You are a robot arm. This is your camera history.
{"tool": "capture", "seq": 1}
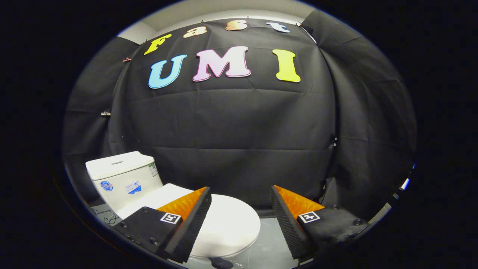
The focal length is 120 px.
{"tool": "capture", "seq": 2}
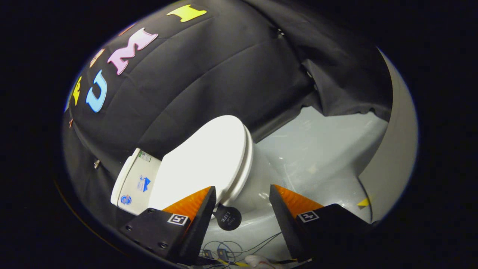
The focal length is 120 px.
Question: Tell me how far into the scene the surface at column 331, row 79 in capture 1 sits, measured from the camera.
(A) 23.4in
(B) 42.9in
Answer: (A) 23.4in

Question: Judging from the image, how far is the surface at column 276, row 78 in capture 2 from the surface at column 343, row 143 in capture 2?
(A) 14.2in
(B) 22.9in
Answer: (B) 22.9in

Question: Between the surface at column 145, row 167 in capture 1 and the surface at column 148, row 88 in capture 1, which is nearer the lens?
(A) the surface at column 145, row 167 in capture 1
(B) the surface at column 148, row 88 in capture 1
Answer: (A) the surface at column 145, row 167 in capture 1

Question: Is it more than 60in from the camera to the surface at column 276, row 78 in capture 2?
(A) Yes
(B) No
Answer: (B) No

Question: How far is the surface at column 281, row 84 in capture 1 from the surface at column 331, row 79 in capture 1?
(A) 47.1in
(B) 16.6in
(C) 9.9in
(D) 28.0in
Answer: (B) 16.6in

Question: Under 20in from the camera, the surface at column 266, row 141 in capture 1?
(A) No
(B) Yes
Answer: (A) No

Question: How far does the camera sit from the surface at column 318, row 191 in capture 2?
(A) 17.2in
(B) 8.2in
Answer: (A) 17.2in

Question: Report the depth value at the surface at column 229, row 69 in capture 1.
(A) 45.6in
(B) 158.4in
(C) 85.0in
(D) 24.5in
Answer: (D) 24.5in

